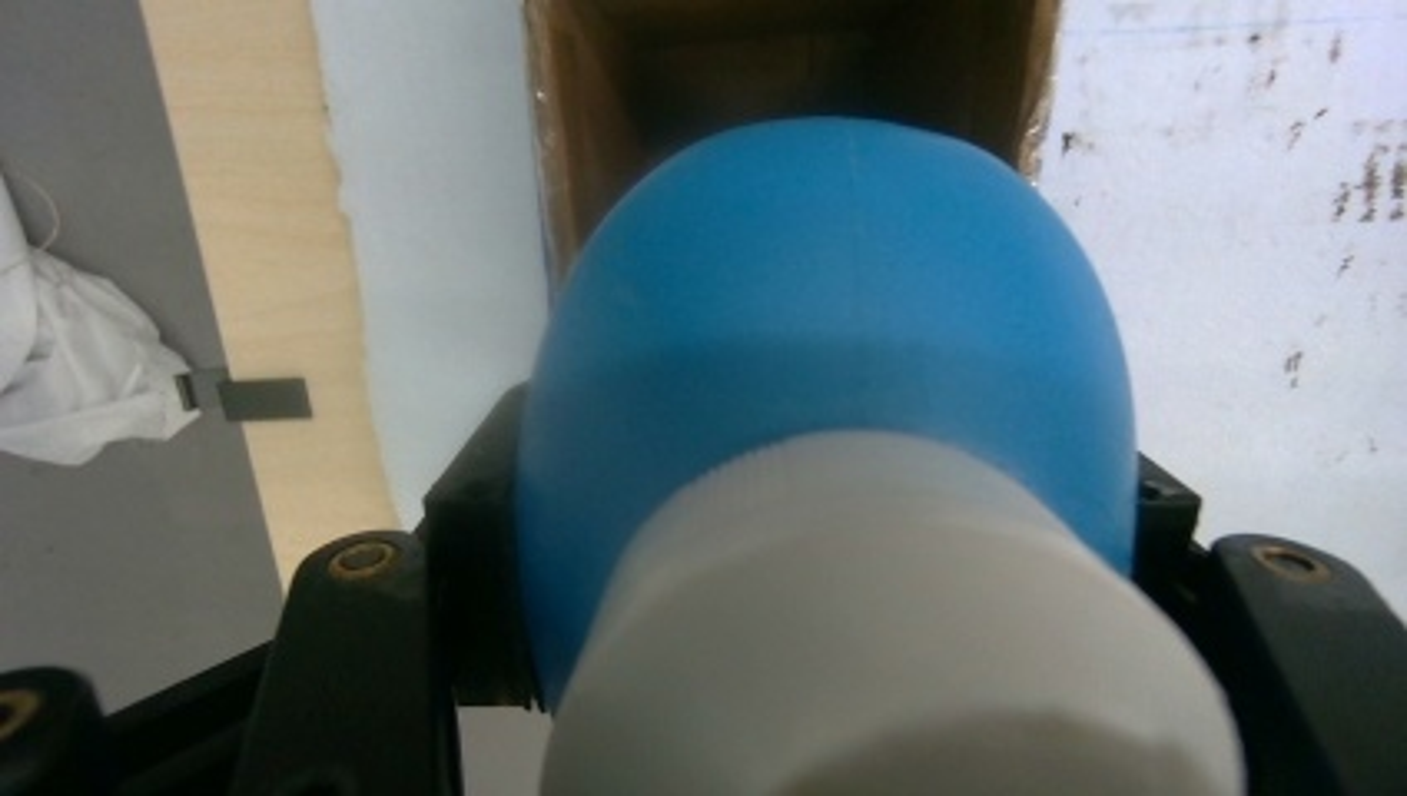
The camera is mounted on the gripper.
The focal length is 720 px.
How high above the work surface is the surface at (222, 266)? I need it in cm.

0.0 centimetres

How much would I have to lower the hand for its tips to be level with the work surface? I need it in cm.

21.6 centimetres

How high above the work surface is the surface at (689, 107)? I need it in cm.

1.6 centimetres

